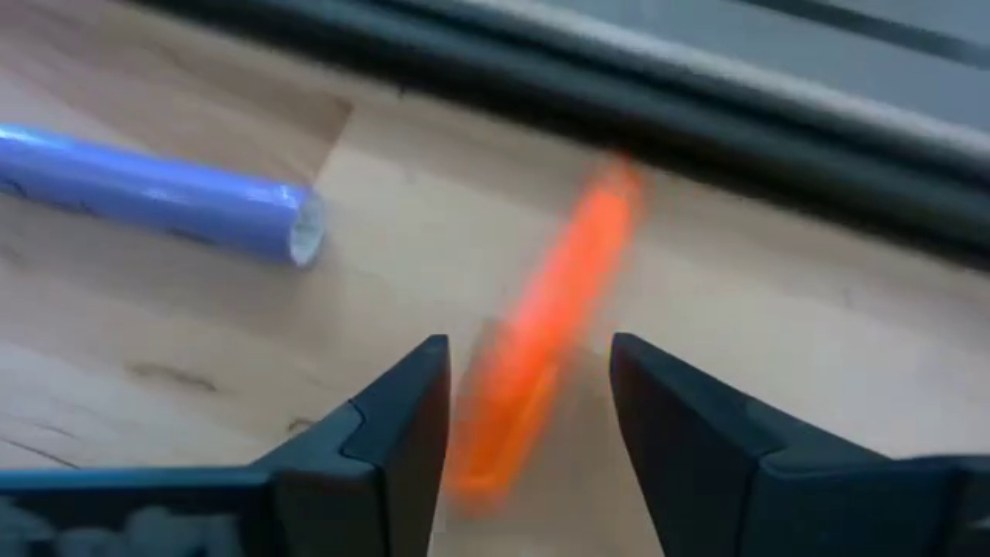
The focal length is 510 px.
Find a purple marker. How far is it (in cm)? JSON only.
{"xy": [155, 194], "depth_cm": 11.4}
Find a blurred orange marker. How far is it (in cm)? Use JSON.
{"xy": [542, 334], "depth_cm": 12.1}
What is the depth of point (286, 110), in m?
0.143
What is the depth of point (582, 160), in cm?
14.0
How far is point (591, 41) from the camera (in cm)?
14.5
